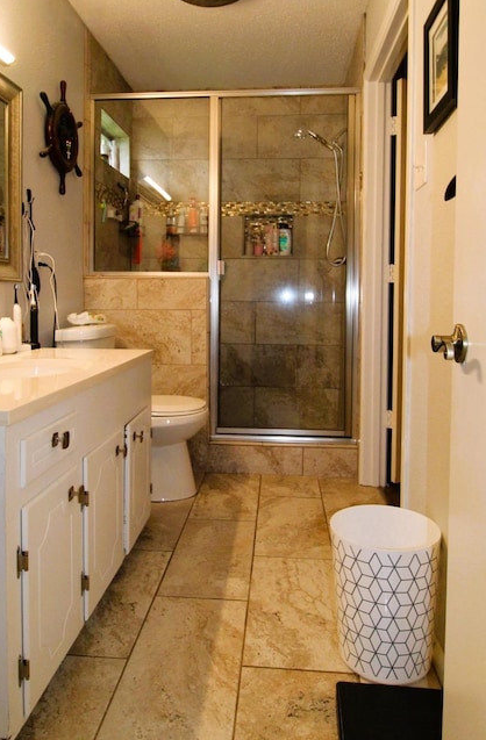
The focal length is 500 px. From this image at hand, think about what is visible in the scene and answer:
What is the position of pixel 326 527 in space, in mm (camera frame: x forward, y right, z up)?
(2319, 360, -674)

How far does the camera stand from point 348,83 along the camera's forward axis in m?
3.15

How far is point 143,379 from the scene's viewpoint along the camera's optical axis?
6.49ft

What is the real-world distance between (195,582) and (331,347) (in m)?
1.84

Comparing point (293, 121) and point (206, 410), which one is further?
point (293, 121)

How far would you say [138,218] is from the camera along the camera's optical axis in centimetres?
315

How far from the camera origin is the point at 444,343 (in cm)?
89

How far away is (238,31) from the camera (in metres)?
2.62

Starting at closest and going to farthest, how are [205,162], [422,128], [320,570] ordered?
[422,128] < [320,570] < [205,162]

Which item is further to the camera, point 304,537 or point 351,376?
point 351,376

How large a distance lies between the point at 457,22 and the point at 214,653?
5.87ft

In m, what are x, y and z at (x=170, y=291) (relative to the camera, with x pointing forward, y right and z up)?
(2.91, -0.43, 0.48)

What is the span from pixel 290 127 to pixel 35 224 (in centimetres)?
183

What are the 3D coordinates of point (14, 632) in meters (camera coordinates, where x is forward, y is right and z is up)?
(1.08, -0.47, -0.53)

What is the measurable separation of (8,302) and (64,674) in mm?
1297

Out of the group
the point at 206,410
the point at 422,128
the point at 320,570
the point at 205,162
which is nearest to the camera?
the point at 422,128

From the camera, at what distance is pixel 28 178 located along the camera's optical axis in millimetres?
2070

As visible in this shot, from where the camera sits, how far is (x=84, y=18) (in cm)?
246

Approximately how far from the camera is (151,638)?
1.58 metres

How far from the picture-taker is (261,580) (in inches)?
74.8

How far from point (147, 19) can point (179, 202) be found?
106cm

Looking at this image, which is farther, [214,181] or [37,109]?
[214,181]

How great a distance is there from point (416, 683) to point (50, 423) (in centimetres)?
115
